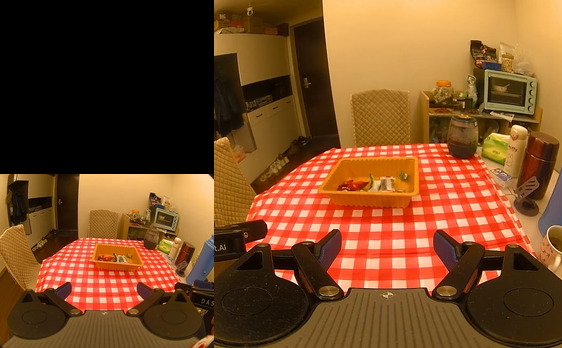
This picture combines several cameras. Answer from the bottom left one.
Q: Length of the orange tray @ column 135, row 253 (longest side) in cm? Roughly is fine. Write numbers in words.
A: Twenty-eight centimetres
